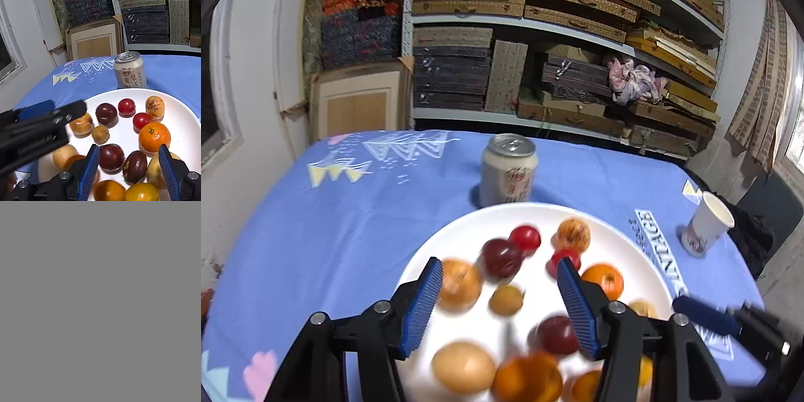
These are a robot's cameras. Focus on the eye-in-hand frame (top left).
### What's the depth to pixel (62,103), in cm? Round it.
~39 centimetres.

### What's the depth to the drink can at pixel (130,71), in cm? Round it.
~27 centimetres.

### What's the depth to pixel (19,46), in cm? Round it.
~113 centimetres.

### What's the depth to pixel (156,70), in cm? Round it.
~37 centimetres.

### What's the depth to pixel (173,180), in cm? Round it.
~7 centimetres.

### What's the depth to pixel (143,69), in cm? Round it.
~28 centimetres.

